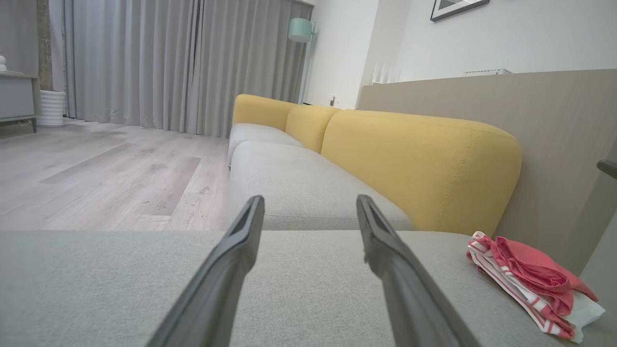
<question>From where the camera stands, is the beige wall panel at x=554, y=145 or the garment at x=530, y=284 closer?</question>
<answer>The garment is nearer the lens.</answer>
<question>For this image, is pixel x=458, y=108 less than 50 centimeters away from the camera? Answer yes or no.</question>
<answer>no</answer>
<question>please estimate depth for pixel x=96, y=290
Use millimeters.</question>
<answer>239 millimeters, roughly.</answer>
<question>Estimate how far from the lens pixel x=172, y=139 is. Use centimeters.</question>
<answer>I'd estimate 279 centimeters.</answer>
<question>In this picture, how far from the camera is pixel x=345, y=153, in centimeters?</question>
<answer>Close to 137 centimeters.</answer>
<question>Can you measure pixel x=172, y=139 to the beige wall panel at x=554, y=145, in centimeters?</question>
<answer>Just about 321 centimeters.</answer>
